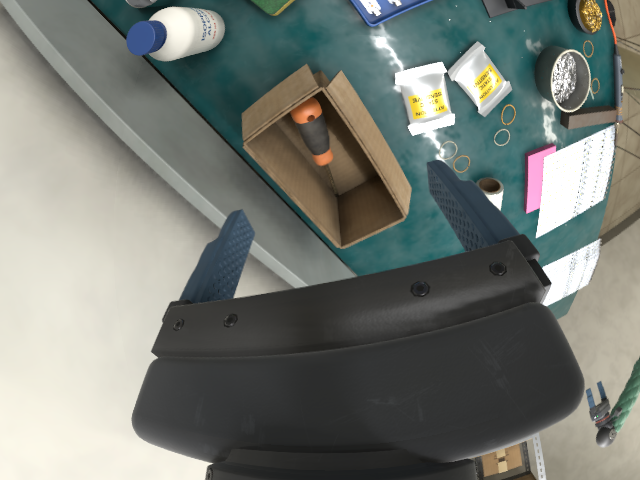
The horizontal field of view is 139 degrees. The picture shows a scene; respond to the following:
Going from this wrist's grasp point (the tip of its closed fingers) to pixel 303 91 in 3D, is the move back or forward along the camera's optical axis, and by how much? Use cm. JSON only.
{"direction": "forward", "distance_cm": 6.6}

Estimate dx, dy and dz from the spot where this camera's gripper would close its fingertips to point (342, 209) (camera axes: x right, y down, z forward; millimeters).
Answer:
(26, -23, 254)

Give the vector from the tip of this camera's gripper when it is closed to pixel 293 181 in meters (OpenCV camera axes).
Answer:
(-0.040, -0.046, 0.159)

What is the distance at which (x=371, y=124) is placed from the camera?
268mm

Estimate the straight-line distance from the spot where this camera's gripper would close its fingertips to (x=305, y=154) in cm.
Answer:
25.5

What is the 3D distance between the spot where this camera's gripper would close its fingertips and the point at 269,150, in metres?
0.17

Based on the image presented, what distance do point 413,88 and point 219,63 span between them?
26.4cm

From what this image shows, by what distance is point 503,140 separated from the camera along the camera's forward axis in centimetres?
35.1

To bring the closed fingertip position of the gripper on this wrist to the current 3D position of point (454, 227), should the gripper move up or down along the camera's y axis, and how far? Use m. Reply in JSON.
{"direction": "down", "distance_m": 0.018}

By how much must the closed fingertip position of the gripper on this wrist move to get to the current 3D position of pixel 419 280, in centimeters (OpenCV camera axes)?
(1.5, 3.4, -9.1)

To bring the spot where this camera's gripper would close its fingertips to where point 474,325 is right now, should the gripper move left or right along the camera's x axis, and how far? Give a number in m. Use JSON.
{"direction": "right", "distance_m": 0.023}

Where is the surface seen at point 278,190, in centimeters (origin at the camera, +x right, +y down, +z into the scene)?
(-7.0, -8.3, 43.2)

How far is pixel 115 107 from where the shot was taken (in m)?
0.17

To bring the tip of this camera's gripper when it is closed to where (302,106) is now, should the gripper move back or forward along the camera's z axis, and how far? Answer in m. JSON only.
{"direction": "forward", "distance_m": 0.095}

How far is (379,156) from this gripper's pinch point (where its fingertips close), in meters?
0.15

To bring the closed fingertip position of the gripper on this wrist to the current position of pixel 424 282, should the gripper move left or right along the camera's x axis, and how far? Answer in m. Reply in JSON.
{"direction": "right", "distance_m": 0.016}

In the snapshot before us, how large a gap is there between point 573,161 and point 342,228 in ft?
1.68

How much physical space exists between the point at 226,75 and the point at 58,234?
28.2 cm

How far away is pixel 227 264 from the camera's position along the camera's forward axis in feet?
0.41

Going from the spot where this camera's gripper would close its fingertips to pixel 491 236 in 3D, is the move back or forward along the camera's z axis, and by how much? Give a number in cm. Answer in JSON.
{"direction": "back", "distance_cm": 7.2}
